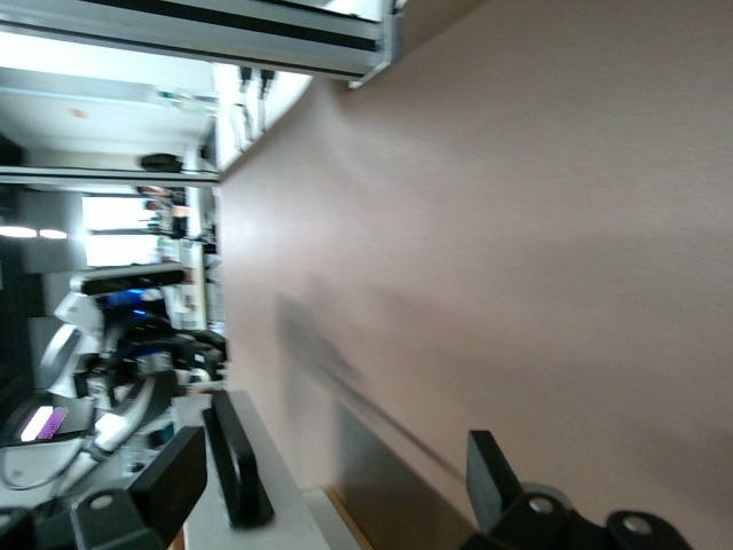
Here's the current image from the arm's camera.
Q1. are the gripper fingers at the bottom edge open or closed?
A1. They're open, with a wide gap between them.

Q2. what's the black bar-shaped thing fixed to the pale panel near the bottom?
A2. a black handle

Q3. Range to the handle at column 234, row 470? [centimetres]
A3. 30.0cm

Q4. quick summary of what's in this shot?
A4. A sideways view of a lab-like room with a big plain beige surface on the right, and robotic equipment, metal framing and a bright window on the left.

